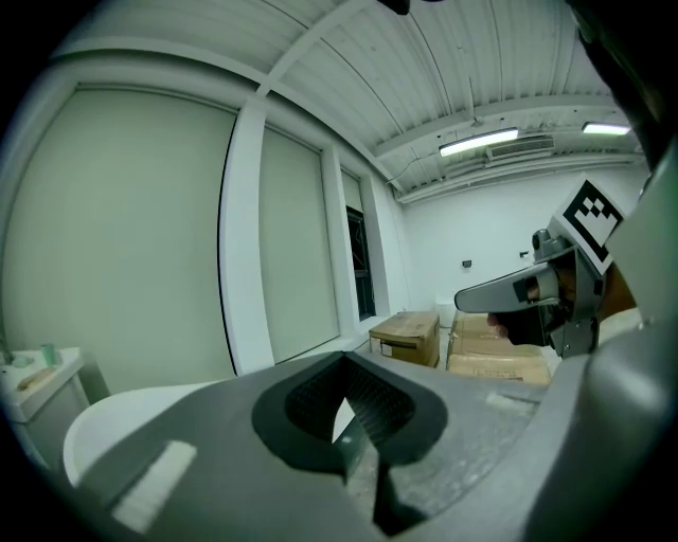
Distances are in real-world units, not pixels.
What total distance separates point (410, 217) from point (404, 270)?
123.3cm

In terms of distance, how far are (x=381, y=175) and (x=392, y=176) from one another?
0.645 feet

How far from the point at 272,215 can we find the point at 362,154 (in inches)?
59.62

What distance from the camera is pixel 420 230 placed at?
2899 millimetres

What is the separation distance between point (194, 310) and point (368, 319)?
5.985ft

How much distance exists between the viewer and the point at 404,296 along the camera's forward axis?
2.41m

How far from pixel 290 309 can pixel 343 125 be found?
80.65 inches

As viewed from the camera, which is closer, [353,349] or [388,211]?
[353,349]

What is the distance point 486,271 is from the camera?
2244 millimetres

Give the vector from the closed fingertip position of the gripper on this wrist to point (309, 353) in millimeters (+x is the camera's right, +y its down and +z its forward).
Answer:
(-255, 594, 1082)

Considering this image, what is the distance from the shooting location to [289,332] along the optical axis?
3.664 ft

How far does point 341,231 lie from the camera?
1475mm

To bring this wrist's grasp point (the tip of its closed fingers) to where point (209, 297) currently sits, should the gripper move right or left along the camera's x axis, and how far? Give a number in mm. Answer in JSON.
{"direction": "left", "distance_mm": 742}

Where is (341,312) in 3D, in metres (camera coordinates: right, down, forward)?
(0.008, 0.383, 1.488)

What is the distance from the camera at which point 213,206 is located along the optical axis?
0.79 m

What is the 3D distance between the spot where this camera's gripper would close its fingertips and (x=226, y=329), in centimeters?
99.5

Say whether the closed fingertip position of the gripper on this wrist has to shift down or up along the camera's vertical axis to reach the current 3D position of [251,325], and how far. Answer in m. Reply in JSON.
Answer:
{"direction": "down", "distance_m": 0.236}

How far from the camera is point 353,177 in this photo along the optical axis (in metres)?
2.09

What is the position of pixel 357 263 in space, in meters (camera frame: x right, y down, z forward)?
(0.227, -0.129, 2.147)

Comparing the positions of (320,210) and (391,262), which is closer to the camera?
(320,210)

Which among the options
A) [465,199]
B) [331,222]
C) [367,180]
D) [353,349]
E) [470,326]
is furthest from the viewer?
[465,199]

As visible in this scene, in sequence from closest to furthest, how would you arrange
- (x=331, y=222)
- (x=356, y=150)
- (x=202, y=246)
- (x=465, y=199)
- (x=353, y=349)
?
(x=202, y=246) < (x=353, y=349) < (x=331, y=222) < (x=356, y=150) < (x=465, y=199)

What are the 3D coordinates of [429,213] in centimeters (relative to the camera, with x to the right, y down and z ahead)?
(173.3, -116.1, 278.7)

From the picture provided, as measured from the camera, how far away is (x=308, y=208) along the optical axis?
4.595 feet

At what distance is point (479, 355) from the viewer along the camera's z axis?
27.32 inches

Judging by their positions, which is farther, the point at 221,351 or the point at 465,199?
the point at 465,199

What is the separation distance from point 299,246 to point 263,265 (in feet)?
1.17
